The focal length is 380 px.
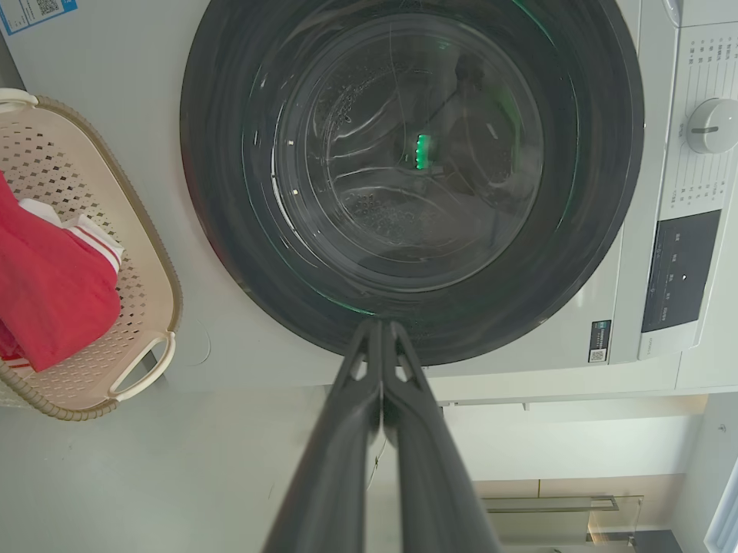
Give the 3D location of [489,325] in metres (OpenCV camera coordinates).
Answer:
(0.138, 0.055, 0.418)

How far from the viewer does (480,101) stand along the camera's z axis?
1.246ft

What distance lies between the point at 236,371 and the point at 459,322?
1.039ft

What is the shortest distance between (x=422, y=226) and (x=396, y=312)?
0.104 m

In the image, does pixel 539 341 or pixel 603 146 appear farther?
pixel 539 341

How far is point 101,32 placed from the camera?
37.1 centimetres

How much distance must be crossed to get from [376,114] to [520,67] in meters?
0.148

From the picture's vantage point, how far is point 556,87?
33.6 centimetres

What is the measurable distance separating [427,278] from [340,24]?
26.3 cm

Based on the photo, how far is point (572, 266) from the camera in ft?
1.246

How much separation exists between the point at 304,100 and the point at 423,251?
0.665 feet

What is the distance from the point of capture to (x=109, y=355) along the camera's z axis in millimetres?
368

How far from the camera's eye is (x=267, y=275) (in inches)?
16.40

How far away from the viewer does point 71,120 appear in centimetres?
35.5

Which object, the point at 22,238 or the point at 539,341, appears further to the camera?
the point at 539,341

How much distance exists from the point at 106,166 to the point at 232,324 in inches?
8.73

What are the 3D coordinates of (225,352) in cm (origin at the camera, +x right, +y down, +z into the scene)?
(-19.3, 10.4, 51.6)

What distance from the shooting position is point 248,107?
36.8 centimetres

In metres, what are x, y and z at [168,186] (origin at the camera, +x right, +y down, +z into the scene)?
(-0.218, -0.099, 0.423)

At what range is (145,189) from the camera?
0.427m
